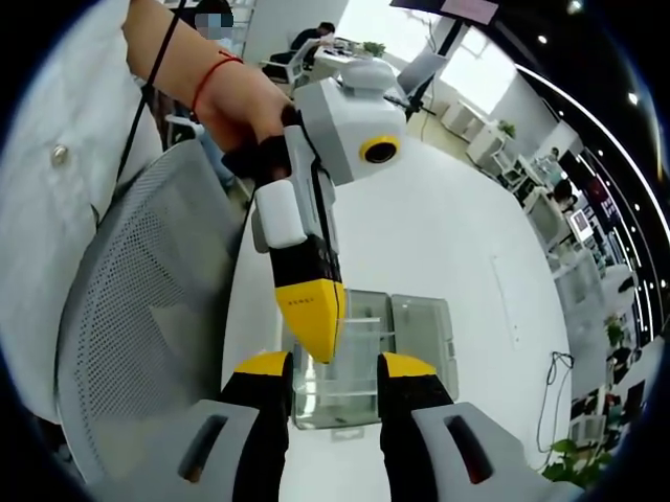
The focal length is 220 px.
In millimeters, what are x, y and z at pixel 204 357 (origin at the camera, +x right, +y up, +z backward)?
(-159, -123, -215)

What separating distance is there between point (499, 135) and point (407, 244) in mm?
3689

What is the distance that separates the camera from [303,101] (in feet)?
0.36

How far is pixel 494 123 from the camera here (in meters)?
2.71

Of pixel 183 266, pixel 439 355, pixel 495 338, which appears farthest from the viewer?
pixel 495 338

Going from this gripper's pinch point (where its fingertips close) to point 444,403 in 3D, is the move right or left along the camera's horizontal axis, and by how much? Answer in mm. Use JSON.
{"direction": "right", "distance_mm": 33}

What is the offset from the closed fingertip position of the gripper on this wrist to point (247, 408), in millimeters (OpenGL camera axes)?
(-33, 12, 70)

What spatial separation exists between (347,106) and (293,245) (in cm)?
8.4

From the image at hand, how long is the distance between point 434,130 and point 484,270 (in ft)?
12.51

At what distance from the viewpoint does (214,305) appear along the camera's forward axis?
0.831 ft

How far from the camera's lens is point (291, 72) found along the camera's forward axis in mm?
1534

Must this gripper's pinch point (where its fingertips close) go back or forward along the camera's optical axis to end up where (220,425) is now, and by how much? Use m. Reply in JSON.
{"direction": "back", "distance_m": 0.078}

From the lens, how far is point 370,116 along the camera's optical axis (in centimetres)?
10.8

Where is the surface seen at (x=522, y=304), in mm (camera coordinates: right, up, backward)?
(522, -137, -443)

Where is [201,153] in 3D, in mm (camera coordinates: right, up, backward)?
(-148, 114, -193)

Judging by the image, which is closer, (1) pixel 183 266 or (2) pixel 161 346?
(2) pixel 161 346

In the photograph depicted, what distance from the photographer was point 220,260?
0.27 m

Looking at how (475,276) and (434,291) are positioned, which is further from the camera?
(475,276)

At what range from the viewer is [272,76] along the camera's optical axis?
1.55 m

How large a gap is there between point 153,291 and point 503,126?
4.53 m

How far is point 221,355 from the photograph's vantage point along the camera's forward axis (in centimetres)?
23.5

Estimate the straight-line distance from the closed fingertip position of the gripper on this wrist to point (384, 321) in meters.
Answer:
0.15

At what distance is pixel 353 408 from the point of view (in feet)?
0.73

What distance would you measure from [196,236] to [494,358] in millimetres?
545

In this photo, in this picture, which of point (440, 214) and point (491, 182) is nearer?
point (440, 214)

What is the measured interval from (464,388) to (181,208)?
478 millimetres

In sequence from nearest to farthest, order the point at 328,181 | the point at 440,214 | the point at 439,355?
the point at 328,181
the point at 439,355
the point at 440,214
